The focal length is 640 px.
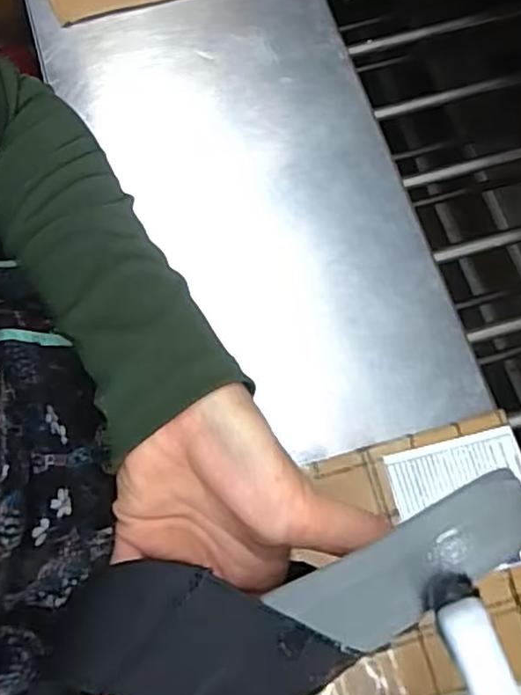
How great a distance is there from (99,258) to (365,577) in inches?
6.27

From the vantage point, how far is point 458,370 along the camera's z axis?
458 millimetres

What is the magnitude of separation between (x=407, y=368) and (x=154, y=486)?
0.238 meters

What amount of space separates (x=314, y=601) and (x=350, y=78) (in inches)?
15.01

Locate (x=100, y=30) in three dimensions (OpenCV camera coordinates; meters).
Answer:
(-0.126, -0.252, 0.462)

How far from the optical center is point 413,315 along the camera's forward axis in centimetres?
46.2

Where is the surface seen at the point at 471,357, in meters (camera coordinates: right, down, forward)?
(0.138, 0.001, 0.464)

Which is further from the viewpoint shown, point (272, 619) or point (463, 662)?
point (272, 619)

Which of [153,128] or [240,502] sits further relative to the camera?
[153,128]

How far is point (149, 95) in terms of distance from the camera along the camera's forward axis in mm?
461

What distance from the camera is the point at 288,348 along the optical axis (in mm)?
452

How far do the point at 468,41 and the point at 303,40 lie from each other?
414 millimetres

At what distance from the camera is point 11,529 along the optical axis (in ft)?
1.120

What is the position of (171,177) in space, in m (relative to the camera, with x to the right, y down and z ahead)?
(-0.066, -0.127, 0.459)

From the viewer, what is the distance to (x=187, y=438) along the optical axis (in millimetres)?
256

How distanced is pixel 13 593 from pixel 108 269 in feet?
0.754

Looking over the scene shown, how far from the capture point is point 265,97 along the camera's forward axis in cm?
46.9

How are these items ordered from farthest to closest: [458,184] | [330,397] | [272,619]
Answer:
[458,184] > [330,397] > [272,619]

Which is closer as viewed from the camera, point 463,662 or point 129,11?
point 463,662

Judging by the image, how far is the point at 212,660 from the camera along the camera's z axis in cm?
24.7

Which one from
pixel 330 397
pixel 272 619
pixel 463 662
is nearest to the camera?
pixel 463 662

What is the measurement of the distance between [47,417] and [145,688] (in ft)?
0.687

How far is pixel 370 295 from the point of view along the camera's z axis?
46.1 centimetres
